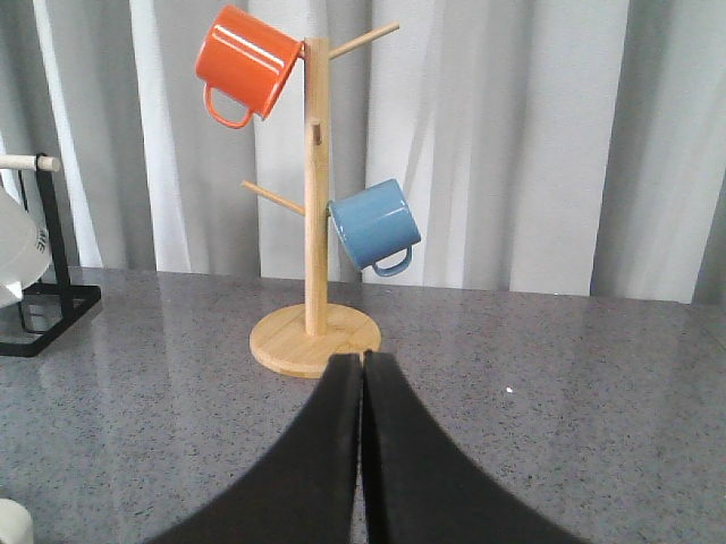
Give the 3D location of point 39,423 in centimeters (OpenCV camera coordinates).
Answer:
(-26.0, 12.9, 44.3)

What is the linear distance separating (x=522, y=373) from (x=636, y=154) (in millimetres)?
287

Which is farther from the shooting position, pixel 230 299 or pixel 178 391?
pixel 230 299

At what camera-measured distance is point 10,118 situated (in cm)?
65.6

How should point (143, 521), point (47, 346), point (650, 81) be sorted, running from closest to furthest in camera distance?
point (143, 521) < point (47, 346) < point (650, 81)

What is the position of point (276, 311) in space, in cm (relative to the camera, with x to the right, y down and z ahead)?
(-9.8, 5.5, 59.8)

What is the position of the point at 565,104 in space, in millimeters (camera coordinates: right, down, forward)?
(212, -166, 597)

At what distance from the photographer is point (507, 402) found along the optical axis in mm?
484

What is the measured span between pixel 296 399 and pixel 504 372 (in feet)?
0.648

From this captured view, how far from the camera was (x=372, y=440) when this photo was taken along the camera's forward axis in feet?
0.295

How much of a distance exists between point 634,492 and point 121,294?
55.8 centimetres

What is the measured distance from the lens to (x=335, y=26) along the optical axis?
592mm

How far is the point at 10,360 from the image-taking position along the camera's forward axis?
1.720 ft

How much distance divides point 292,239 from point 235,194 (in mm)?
97

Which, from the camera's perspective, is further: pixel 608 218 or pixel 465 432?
pixel 608 218

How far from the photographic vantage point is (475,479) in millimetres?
71

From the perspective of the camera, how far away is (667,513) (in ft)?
1.239

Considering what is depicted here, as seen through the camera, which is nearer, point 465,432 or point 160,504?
point 160,504

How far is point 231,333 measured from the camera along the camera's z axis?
0.576 meters

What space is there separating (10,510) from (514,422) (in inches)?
13.85

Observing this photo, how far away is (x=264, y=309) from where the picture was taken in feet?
2.047

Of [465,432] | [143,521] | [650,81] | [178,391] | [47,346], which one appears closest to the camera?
[143,521]

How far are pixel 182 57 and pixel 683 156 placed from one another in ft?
1.824
